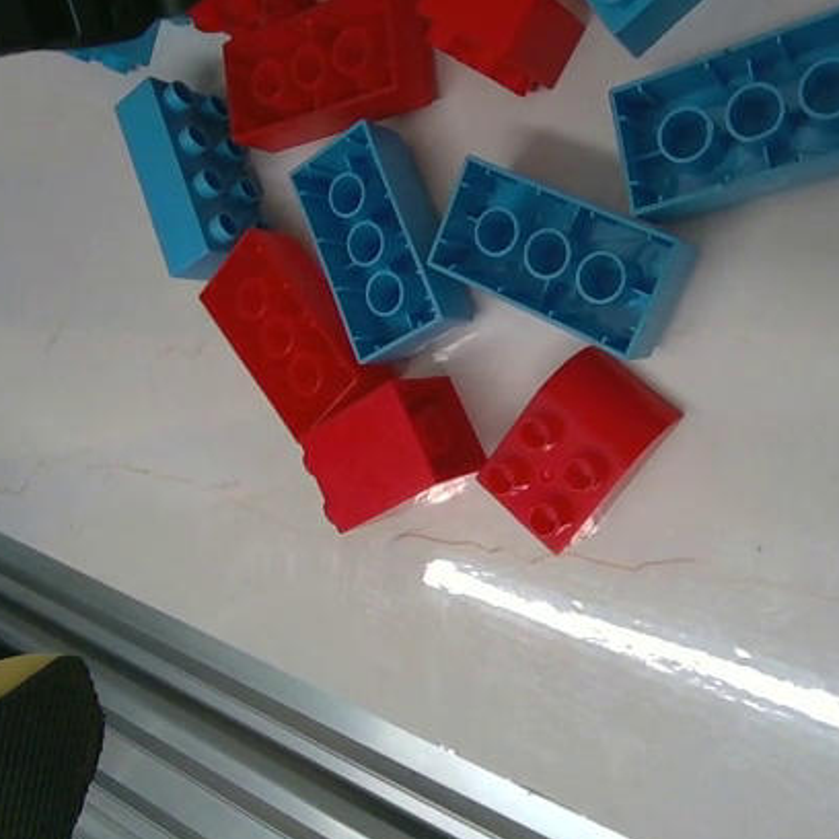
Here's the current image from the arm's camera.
Question: How far are the gripper fingertips from the glossy red brick at (593, 420), in cm?
Answer: ~12.1 centimetres

Question: So is the light-blue brick at (369, 212) left of the fingers, or right of them?
Answer: Left

Question: Gripper frame: the light-blue brick at (369, 212)'s up/down offset from the tool axis, in cm?
Answer: Up: 1.7 centimetres

Question: how far is the light-blue brick at (369, 212) in front of gripper along the direction its pointing
Use cm.
Answer: ~16.8 centimetres

